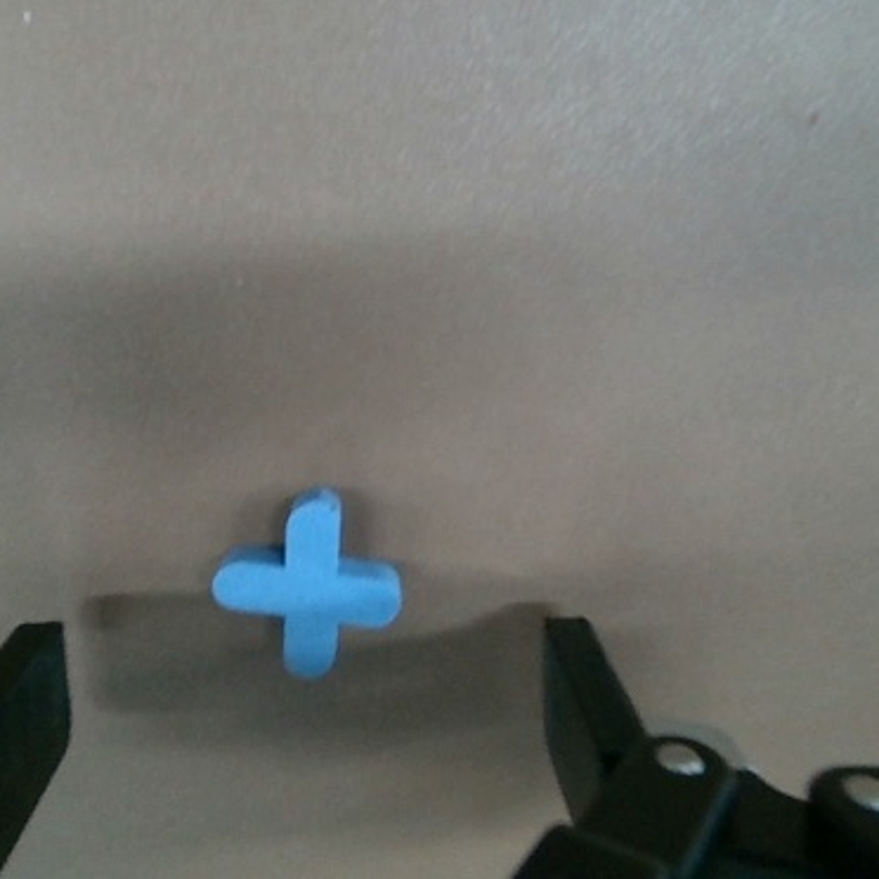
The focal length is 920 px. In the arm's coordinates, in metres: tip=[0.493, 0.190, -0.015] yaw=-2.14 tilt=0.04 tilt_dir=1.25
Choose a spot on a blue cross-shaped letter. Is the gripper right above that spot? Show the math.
Blue cross-shaped letter: pixel (303, 582)
Where the gripper would land: (304, 648)
Gap right in the picture ≈ 0.002 m
Gap up in the picture ≈ 0.019 m
Picture right, in the arm's axes = (cos(yaw), sin(yaw)) = (cos(-2.14), sin(-2.14)) = (-0.539, -0.842)
Picture up, in the arm's axes = (-sin(yaw), cos(yaw)) = (0.842, -0.539)
Move = gap right × picture right + gap up × picture up = 0.002 × (-0.539, -0.842) + 0.019 × (0.842, -0.539) = (0.015, -0.012) m
Goal = tip + move = (0.493, 0.190) + (0.015, -0.012) = (0.508, 0.178) m
Length of the move = √(0.015² + (-0.012)²) = 0.019 m
Lined up (within 0.02 m)? 0.019 < 0.02, so yes
